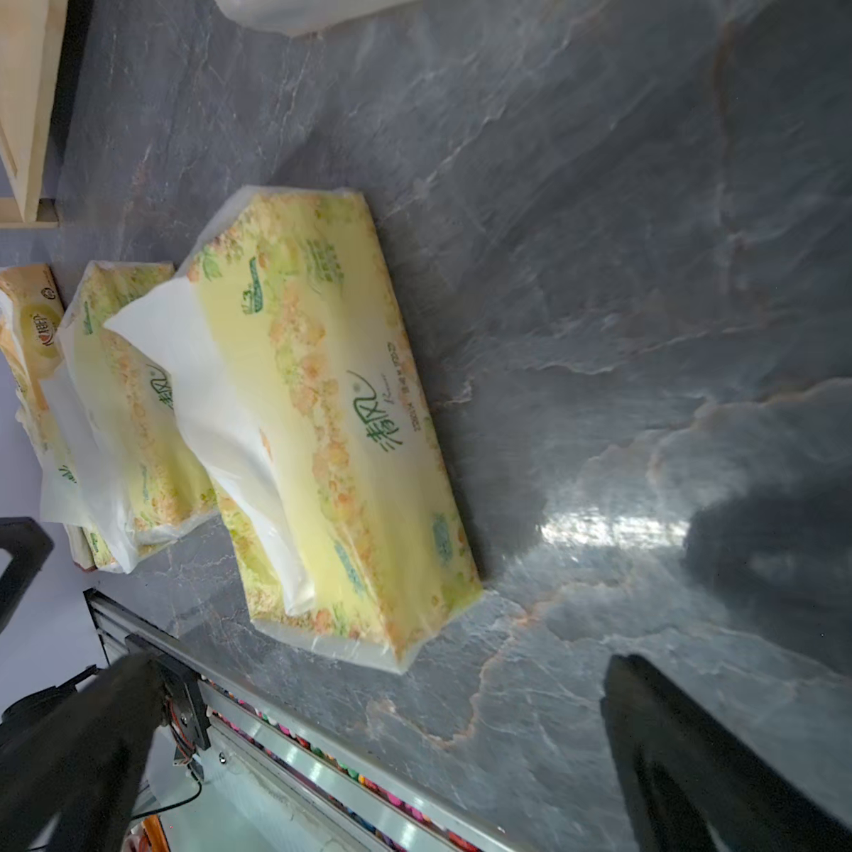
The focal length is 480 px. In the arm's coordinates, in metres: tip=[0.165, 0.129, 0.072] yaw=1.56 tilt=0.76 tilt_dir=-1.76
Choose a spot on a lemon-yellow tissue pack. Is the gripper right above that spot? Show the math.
Lemon-yellow tissue pack: at (275, 329)
Where the gripper would land: (524, 550)
Error right in the image ≈ -0.056 m
Error up in the image ≈ 0.057 m
Image right, in the arm's axes = (cos(yaw), sin(yaw)) = (cos(1.56), sin(1.56)) = (0.011, 1.000)
Image up, in the arm's axes = (-sin(yaw), cos(yaw)) = (-1.000, 0.011)
Move = error right × image right + error up × image up = -0.056 × (0.011, 1.000) + 0.057 × (-1.000, 0.011) = (-0.058, -0.055) m
Goal = tip + move = (0.165, 0.129) + (-0.058, -0.055) = (0.107, 0.074) m
Length of the move = √((-0.058)² + (-0.055)²) = 0.080 m
Lined up (within 0.02 m)? 0.080 ≥ 0.02, so no
